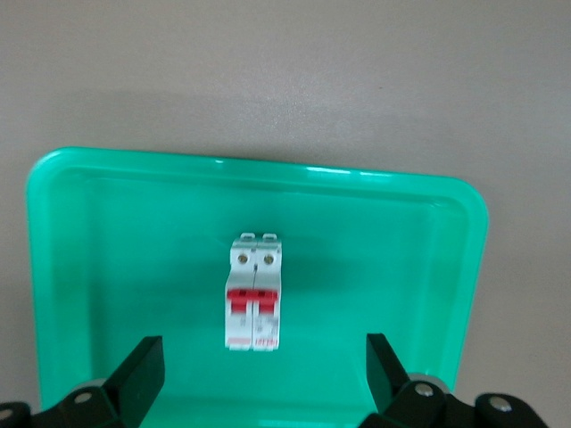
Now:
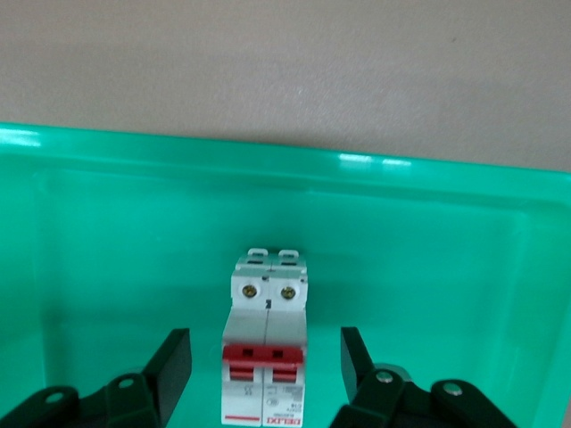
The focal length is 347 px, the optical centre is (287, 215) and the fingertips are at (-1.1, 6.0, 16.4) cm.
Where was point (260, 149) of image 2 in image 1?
[249, 163]
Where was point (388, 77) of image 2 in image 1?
[336, 112]
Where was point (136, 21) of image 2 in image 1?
[161, 75]
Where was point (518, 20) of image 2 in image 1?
[423, 75]
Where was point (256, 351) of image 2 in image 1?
[248, 292]
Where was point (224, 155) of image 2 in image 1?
[224, 167]
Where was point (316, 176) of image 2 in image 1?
[288, 182]
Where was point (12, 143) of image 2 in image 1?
[72, 160]
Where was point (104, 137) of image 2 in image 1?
[137, 155]
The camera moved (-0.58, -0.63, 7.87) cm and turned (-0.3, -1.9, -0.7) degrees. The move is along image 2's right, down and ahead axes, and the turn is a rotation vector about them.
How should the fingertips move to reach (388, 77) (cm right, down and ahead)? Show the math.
Match in image 1: (336, 112)
Lens distortion: small
With the camera's turn undone = (336, 112) rotated by (0.3, 1.9, 0.7) degrees = (349, 110)
Shift in x = 349 - 388 = -39 px
Pixels from centre = 349 - 287 = 62 px
Depth = (focal length · move right - pixels from centre · move ahead) / shift = (347 · (-0.58) - 62 · 7.87) / (-39) = (-201.26 - 487.94) / (-39) = -689.2 / (-39) = 17.7 cm
Right of the camera = (x - centre x) · depth / focal length = (388 - 287) · 17.7 / 347 = 5.2 cm
Down from the camera = (y - centre y) · depth / focal length = (77 - 215) · 17.7 / 347 = -7.0 cm
From the fingertips = (right, down, depth) - fingertips = (5.2, -7.0, 17.7) - (-1.1, 6.0, 16.4) = (6.3, -13.0, 1.3) cm
Would closing now pinch that exact spot? no
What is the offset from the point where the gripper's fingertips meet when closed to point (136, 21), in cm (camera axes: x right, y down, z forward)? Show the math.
Match in image 1: (161, 75)
Lens distortion: small
With the camera's turn undone = (161, 75) rotated by (0.3, 1.9, 0.7) degrees = (175, 73)
Shift in y = 73 - 21 = 52 px
Pixels from centre = 73 - 215 = -142 px
Depth = (focal length · move down - pixels from centre · move ahead) / shift = (347 · (-0.63) - (-142) · 7.87) / 52 = (-218.61 - (-1117.54)) / 52 = 898.93 / 52 = 17.3 cm
Right of the camera = (x - centre x) · depth / focal length = (136 - 287) · 17.3 / 347 = -7.5 cm
Down from the camera = (y - centre y) · depth / focal length = (21 - 215) · 17.3 / 347 = -9.7 cm
From the fingertips = (right, down, depth) - fingertips = (-7.5, -9.7, 17.3) - (-1.1, 6.0, 16.4) = (-6.4, -15.7, 0.9) cm
Would closing now pinch that exact spot? no
